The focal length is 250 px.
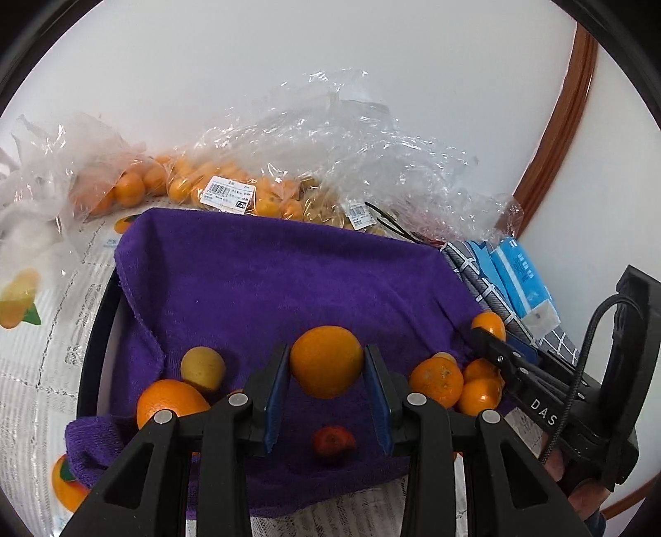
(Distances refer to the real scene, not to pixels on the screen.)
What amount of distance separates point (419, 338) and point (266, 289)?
0.471ft

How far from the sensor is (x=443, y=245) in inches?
11.72

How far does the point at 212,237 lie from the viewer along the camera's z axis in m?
0.199

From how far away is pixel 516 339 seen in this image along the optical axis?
17.2 centimetres

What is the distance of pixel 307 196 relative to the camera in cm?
29.5

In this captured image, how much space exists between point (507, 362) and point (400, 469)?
99 millimetres

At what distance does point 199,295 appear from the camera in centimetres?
17.4

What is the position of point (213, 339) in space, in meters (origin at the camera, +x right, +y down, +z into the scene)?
(-0.074, 0.035, 0.154)

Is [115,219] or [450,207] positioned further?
[450,207]

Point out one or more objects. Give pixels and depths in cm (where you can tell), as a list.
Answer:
- yellowish fruit (203,368): 11.8 cm
- purple towel (267,284): 20.6 cm
- small red fruit (333,443): 11.6 cm
- black-rimmed basket (96,326)

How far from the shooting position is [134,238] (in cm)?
14.5

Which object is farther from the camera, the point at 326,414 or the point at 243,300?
the point at 243,300

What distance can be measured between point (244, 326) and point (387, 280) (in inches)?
6.24

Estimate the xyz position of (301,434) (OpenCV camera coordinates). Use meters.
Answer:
(-0.015, 0.087, 0.131)

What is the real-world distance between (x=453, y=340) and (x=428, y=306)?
0.045 m

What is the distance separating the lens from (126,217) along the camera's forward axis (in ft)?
0.665

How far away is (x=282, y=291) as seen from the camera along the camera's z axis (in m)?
0.207

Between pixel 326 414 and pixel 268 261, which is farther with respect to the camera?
pixel 268 261
